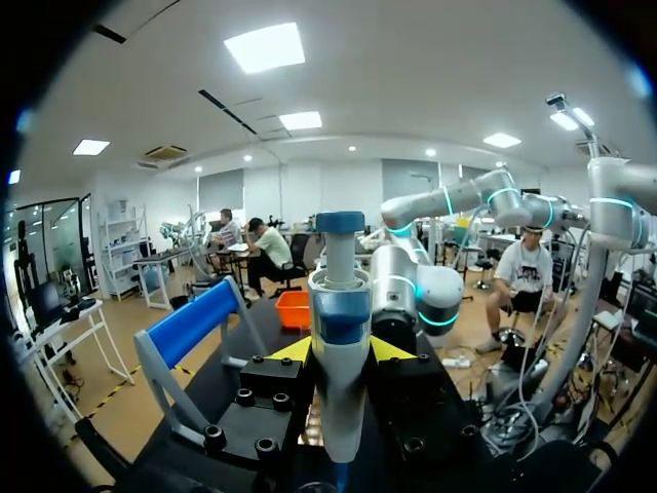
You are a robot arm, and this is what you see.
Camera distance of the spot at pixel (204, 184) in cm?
533 centimeters.
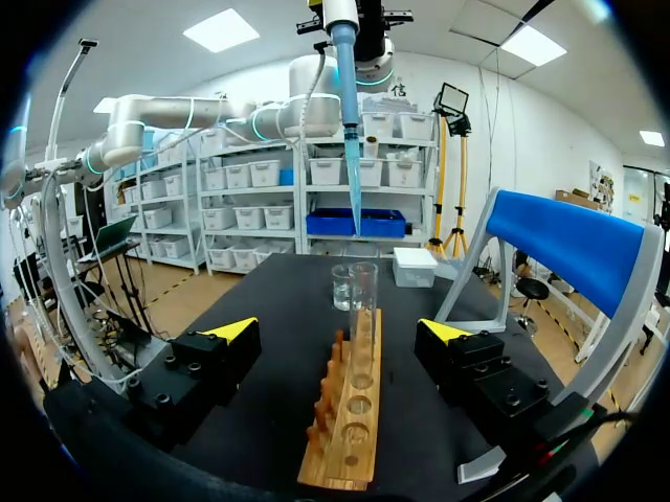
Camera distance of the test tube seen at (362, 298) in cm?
15 centimeters.
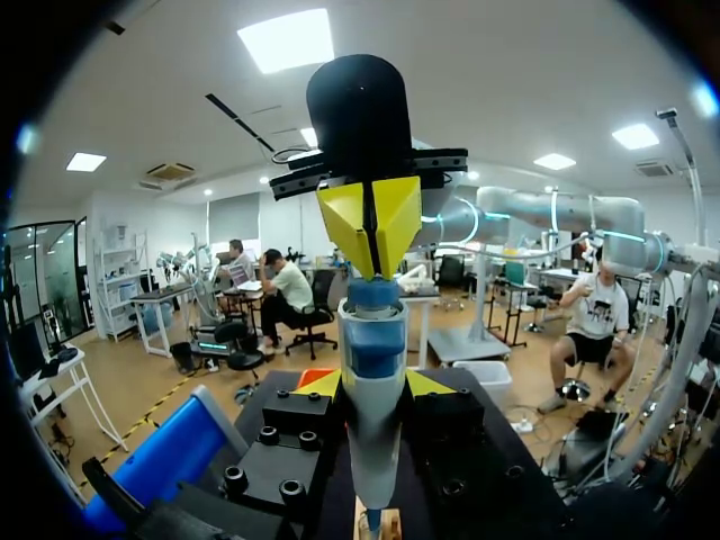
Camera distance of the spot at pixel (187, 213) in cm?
445 centimeters.
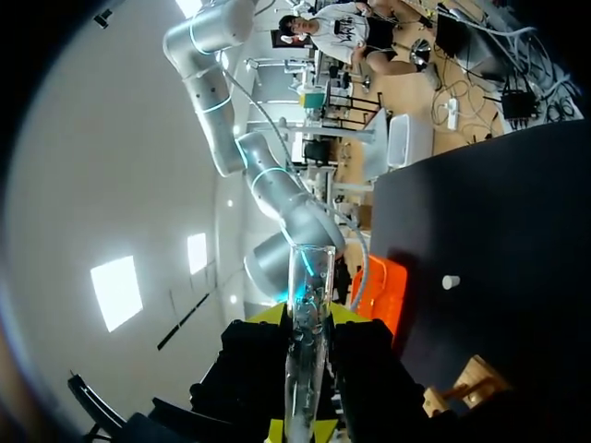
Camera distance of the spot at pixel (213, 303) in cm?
344 centimeters.
